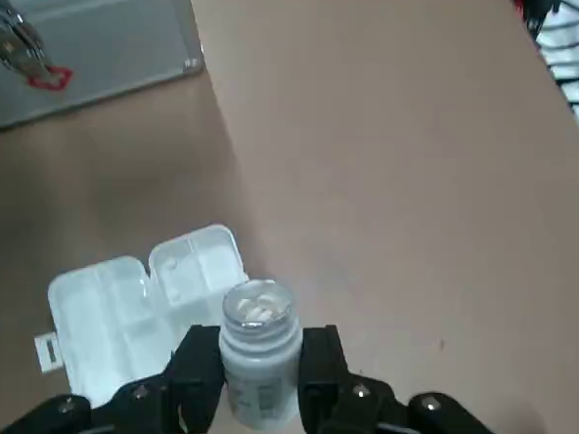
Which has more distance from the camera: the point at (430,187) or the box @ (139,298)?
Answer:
point at (430,187)
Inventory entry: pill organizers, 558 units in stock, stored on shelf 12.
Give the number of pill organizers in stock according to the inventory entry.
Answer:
There are 558 units in stock.
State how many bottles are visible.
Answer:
One bottle
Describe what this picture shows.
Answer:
A black gripper holds an open, whitish bottle with pale contents above a brownish surface, next to an open white plastic case with compartments and near a grey tray at the top left.
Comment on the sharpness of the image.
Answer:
The image is somewhat soft and lacks fine detail.
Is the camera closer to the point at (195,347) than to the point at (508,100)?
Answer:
Yes.
